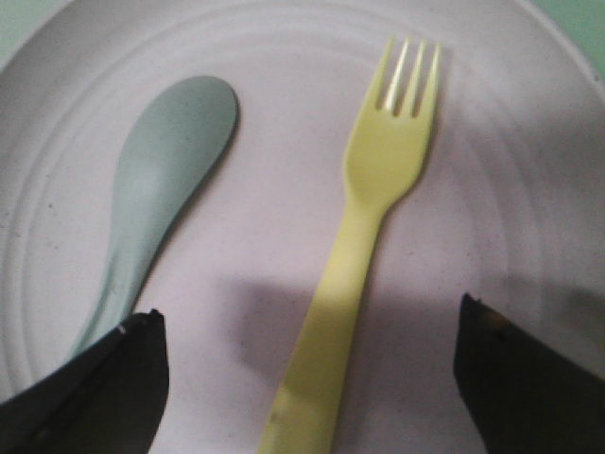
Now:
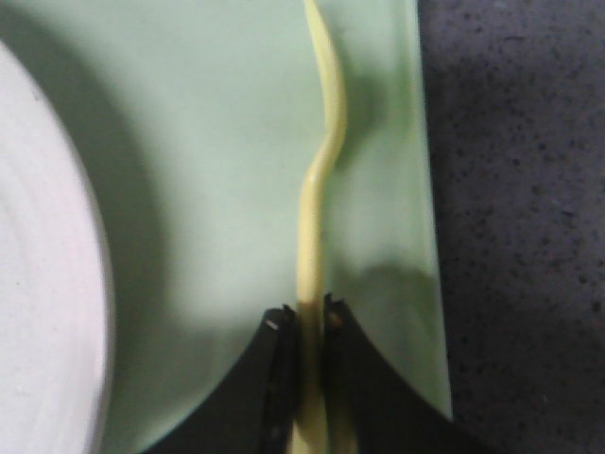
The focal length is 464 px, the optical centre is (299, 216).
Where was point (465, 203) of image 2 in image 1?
out of view
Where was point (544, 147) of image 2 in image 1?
out of view
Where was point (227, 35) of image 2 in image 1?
out of view
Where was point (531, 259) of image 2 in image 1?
out of view
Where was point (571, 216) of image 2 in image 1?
out of view
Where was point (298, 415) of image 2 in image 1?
moved
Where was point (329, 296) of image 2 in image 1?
moved
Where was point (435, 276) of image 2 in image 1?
out of view
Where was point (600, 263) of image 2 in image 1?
out of view
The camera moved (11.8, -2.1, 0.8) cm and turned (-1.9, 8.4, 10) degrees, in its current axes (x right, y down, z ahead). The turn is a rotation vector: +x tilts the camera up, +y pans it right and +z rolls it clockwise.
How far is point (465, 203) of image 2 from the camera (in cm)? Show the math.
In image 1: out of view, so can't triangulate
Depth ~ 14.1 cm
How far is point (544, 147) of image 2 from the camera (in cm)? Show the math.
In image 1: out of view, so can't triangulate
Depth ~ 14.1 cm
